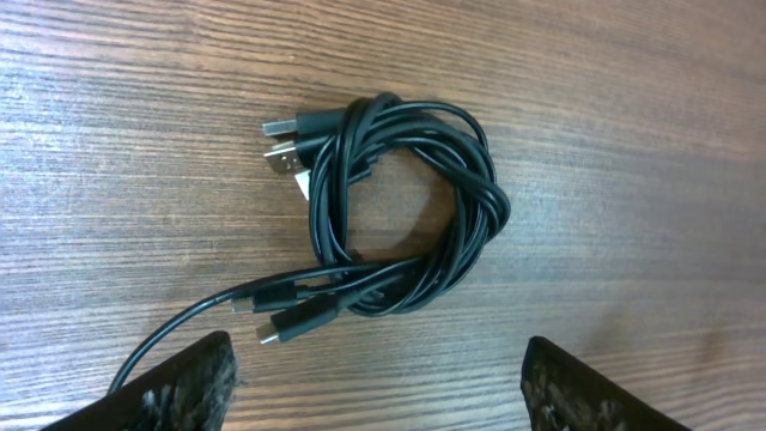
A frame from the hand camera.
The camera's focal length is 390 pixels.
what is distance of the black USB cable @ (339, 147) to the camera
15.0 cm
